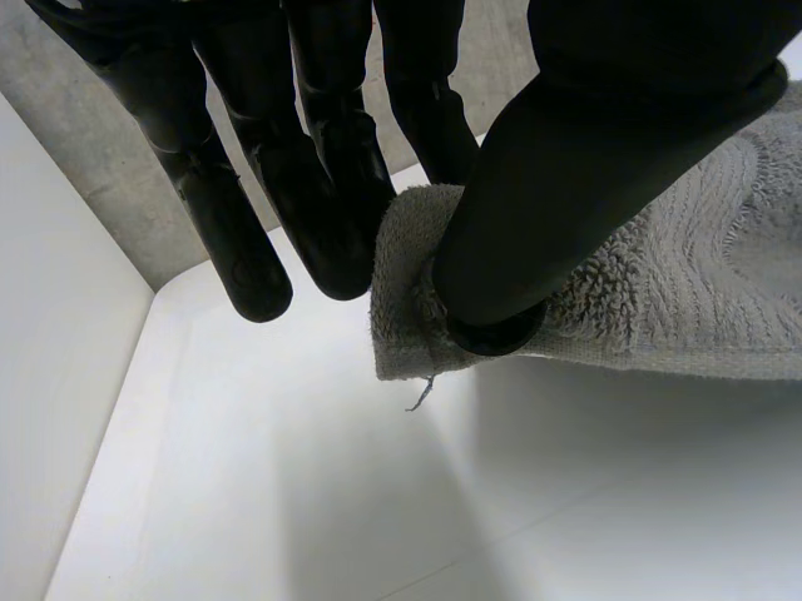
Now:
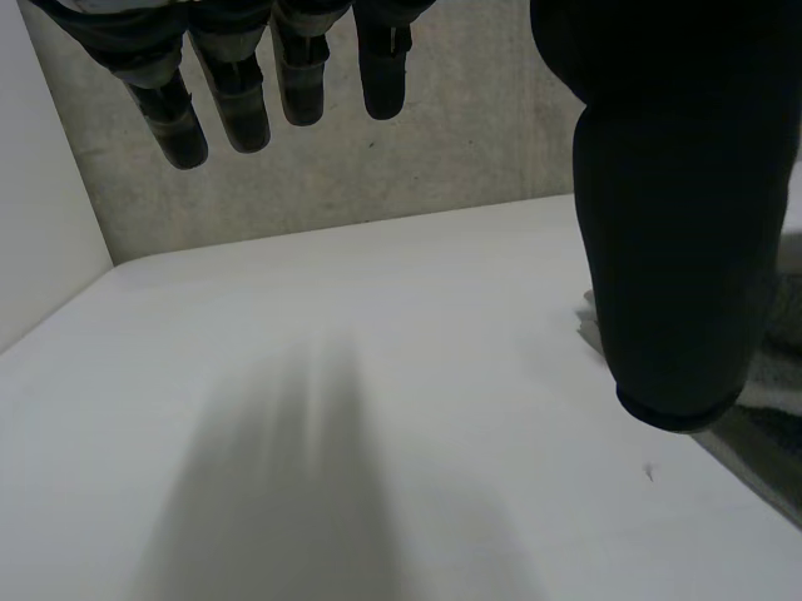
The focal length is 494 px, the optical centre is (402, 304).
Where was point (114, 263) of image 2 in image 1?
[154, 289]
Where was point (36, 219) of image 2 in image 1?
[84, 274]
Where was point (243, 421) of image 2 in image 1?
[374, 411]
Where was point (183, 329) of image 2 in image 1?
[266, 340]
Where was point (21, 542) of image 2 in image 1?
[258, 553]
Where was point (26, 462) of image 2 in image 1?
[213, 492]
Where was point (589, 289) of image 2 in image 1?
hidden
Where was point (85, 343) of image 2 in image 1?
[185, 376]
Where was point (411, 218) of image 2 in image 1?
[415, 167]
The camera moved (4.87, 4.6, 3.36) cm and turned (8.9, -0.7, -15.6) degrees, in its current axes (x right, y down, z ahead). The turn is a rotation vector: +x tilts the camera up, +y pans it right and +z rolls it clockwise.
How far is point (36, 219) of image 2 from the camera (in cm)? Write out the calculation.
In image 1: (84, 274)
Lens distortion: small
With the camera's turn undone = (84, 274) rotated by (-8.9, 0.7, 15.6) degrees = (105, 268)
Parallax in x = 105 - 36 = 69 px
Pixels from centre = 105 - 402 = -297 px
Depth = (focal length × move right - pixels from centre × move ahead) / parallax = (494 × 4.87 - (-297) × 3.36) / 69 = (2405.78 - (-997.92)) / 69 = 3403.7 / 69 = 49.3 cm
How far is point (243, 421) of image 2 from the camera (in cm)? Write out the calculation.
In image 1: (374, 411)
Lens distortion: small
With the camera's turn undone = (374, 411) rotated by (-8.9, 0.7, 15.6) degrees = (339, 482)
Parallax in x = 339 - 243 = 96 px
Pixels from centre = 339 - 402 = -63 px
Depth = (focal length × move right - pixels from centre × move ahead) / parallax = (494 × 4.87 - (-63) × 3.36) / 96 = (2405.78 - (-211.68)) / 96 = 2617.46 / 96 = 27.3 cm
